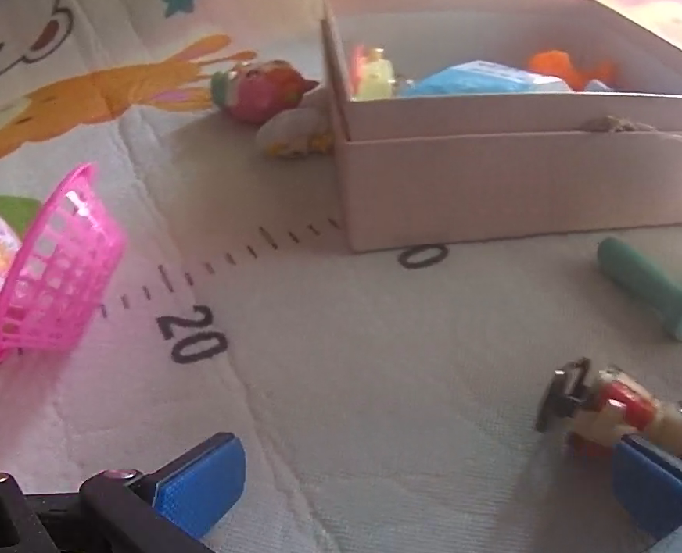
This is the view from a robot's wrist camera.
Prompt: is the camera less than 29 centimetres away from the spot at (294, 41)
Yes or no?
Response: No.

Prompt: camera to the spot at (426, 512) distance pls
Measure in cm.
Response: 15.3 centimetres.

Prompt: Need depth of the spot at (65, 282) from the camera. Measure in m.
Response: 0.186 metres.

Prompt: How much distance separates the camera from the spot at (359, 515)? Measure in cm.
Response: 15.4 centimetres.

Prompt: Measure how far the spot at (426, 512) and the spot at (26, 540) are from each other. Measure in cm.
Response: 11.2 centimetres.

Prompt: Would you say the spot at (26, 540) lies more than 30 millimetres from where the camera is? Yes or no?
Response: Yes.

